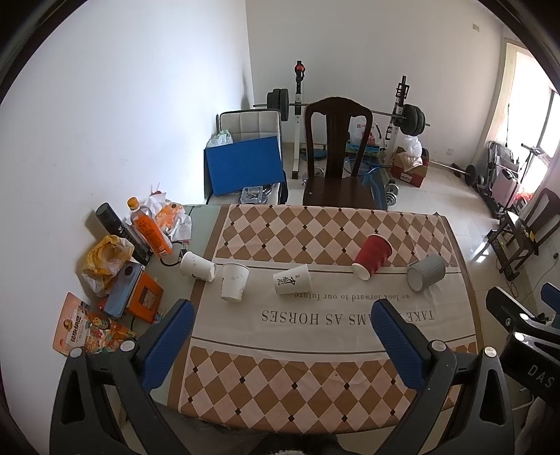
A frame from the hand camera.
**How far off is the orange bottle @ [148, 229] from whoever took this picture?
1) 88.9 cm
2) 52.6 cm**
2

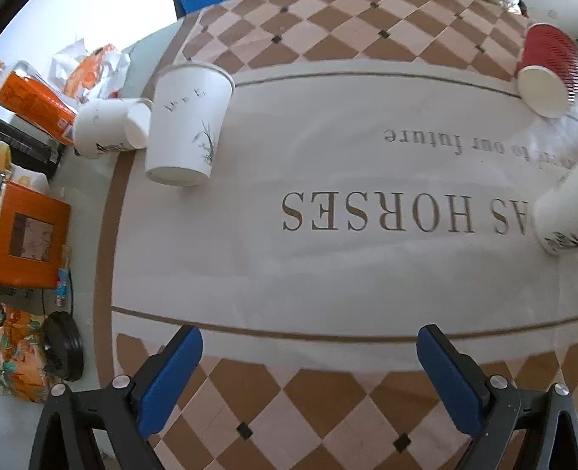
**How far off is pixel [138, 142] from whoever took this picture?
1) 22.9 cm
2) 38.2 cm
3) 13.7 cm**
1

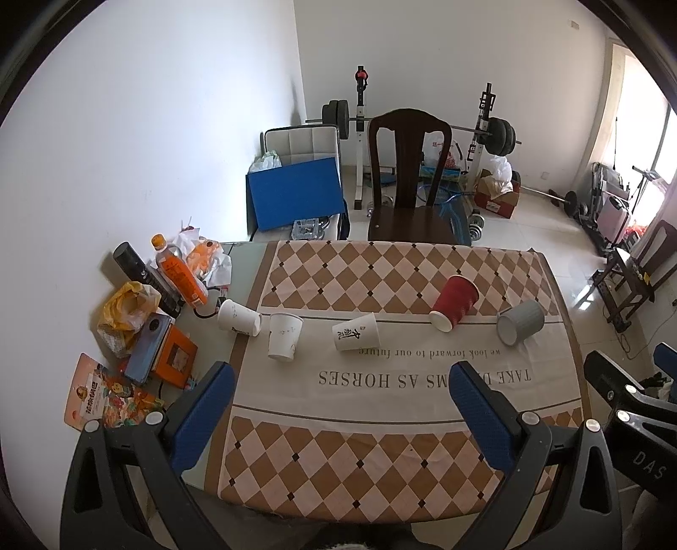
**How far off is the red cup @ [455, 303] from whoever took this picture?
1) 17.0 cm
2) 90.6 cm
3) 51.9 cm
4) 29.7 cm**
3

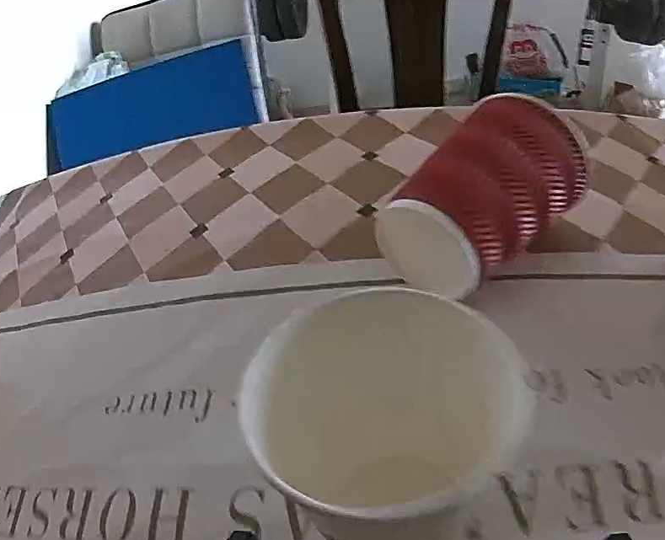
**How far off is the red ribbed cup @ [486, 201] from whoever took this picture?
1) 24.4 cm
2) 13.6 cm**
1

